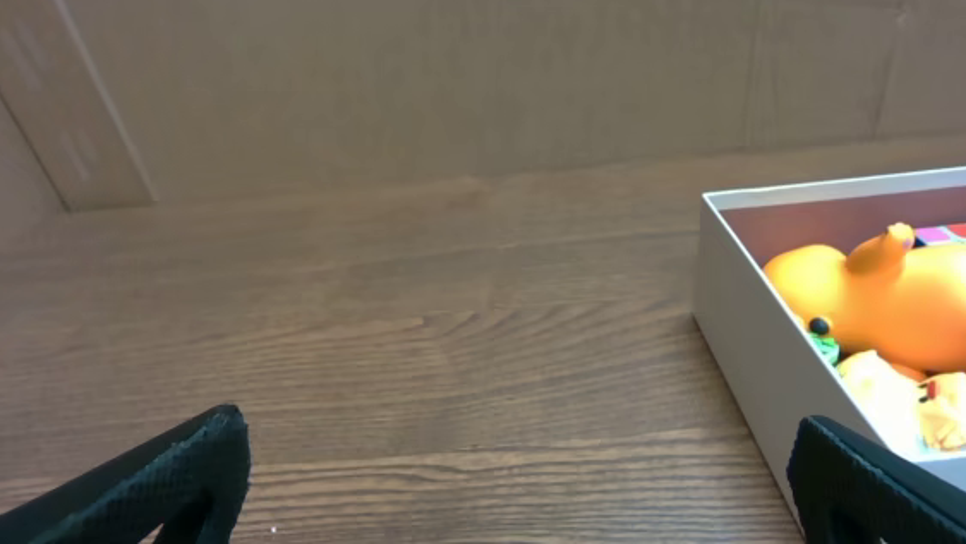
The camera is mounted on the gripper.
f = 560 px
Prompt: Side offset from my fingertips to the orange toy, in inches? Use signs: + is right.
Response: 7.6

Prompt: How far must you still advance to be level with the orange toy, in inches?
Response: 6.0

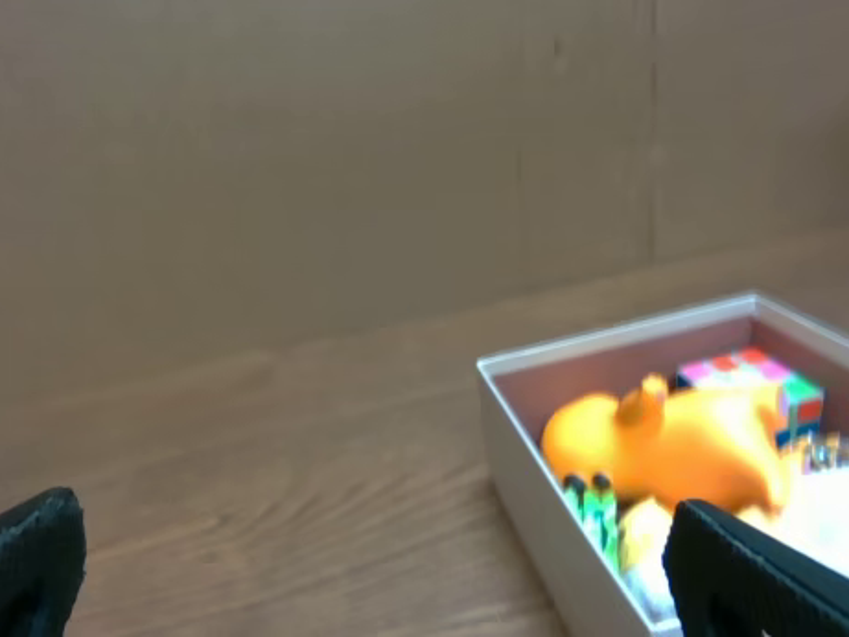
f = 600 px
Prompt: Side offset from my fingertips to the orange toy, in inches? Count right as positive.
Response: 6.0

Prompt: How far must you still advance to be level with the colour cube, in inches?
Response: 9.6

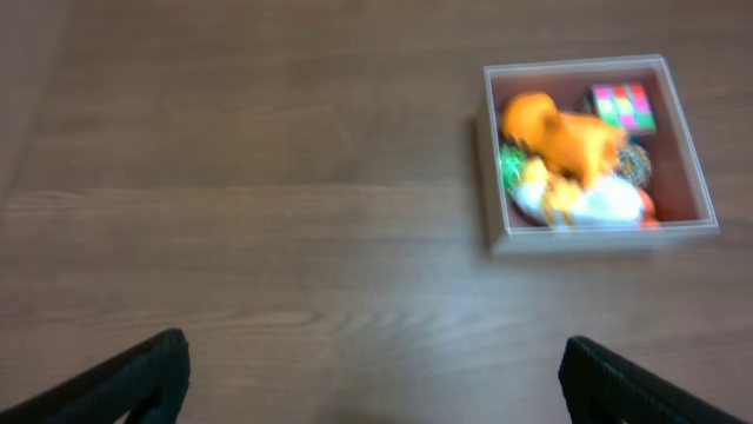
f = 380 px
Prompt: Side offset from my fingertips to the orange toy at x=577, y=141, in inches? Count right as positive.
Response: 8.3

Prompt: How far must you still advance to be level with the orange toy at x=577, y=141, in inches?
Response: 12.7

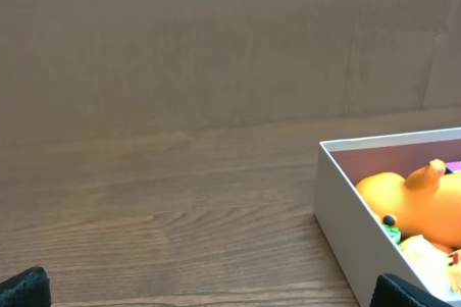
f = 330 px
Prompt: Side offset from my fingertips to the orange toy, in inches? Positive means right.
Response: 7.6

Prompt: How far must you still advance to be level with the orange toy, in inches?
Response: 6.0

